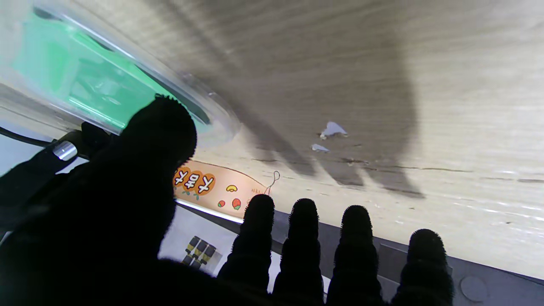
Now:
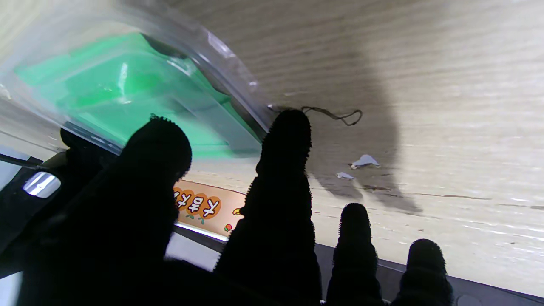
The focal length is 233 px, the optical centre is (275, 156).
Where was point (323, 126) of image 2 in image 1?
[276, 90]
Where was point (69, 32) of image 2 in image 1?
out of view
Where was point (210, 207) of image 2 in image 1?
[204, 184]
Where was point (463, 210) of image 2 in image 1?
[448, 185]
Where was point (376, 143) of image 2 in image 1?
[336, 108]
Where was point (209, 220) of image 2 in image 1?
[204, 196]
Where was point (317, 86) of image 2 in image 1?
[254, 40]
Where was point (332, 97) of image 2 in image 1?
[274, 53]
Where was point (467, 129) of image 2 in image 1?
[426, 85]
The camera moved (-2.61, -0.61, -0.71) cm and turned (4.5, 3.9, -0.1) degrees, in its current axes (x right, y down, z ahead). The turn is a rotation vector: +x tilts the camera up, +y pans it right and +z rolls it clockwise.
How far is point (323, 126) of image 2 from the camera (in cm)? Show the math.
Match in image 1: (276, 90)
Lens distortion: small
Corrected for the turn = (276, 90) rotated by (-4.5, -3.9, 0.1) degrees = (260, 109)
Parallax in x = 260 - 323 = -63 px
Pixels from centre = 260 - 275 = -15 px
Depth = (focal length * move right - pixels from centre * move ahead) / parallax = (233 * (-2.61) - (-15) * (-0.71)) / (-63) = (-608.13 - 10.65) / (-63) = -618.78 / (-63) = 9.8 cm
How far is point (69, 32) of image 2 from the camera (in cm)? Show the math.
Match in image 1: out of view, so can't triangulate
Estimated depth ≈ 9.8 cm
